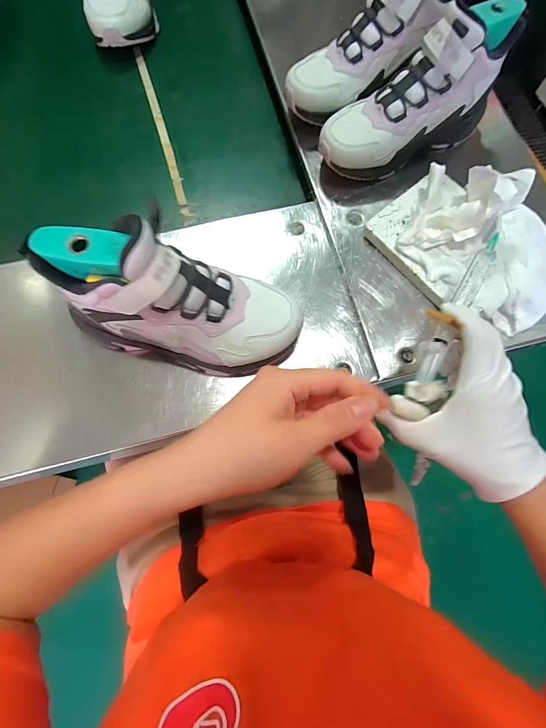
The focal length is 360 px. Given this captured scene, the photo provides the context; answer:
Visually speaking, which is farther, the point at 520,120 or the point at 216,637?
the point at 520,120

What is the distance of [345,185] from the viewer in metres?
0.441

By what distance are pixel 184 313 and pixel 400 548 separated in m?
0.380

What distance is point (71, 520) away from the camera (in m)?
0.224

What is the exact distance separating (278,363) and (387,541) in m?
0.270

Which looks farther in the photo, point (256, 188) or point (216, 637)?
point (256, 188)

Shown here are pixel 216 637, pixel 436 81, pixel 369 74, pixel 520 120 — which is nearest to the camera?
pixel 216 637

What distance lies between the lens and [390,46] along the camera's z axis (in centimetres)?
39.8

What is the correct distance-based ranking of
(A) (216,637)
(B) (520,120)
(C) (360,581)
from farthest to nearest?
(B) (520,120) > (C) (360,581) > (A) (216,637)

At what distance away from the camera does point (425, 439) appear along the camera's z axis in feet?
0.944

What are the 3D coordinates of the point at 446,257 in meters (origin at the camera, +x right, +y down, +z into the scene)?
(0.191, -0.118, 0.391)

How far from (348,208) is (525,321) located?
23.9 cm

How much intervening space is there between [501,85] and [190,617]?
2.099m

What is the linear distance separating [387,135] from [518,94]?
5.367ft

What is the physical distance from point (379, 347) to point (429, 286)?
3.45 inches

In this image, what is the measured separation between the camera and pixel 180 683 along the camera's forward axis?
19.1cm

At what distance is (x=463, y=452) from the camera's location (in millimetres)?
279

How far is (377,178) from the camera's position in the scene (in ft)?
1.408

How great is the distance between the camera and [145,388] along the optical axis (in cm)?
37.2

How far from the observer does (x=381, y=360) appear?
0.384m

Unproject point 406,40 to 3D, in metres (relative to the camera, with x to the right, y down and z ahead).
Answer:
(0.152, -0.369, 0.398)

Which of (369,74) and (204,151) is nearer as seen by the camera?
(369,74)

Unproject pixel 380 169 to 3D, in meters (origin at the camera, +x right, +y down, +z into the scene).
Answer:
(0.129, -0.233, 0.420)
